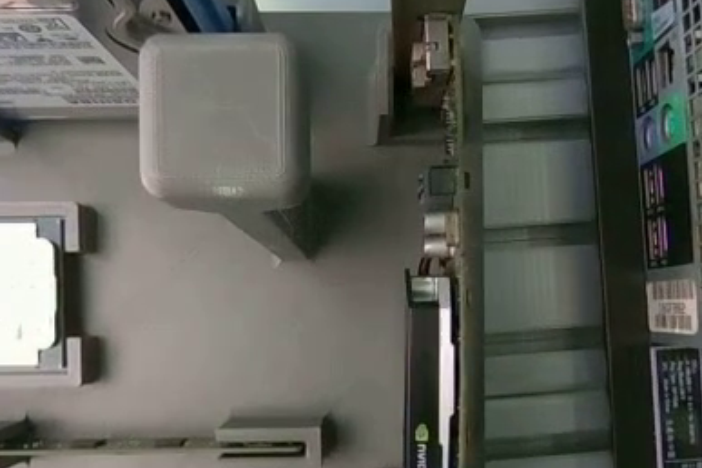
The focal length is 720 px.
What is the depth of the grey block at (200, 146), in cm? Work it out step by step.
Real span ≈ 2.9 cm
Opposite edges: (140, 146), (309, 146)
Apparent span = 309 − 140 = 169 px
Depth = focal length × real span ÷ apparent span = 720 × 2.9 ÷ 169 = 12.4 cm
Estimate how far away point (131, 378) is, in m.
0.26
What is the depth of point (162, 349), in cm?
26.3
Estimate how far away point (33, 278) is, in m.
0.25
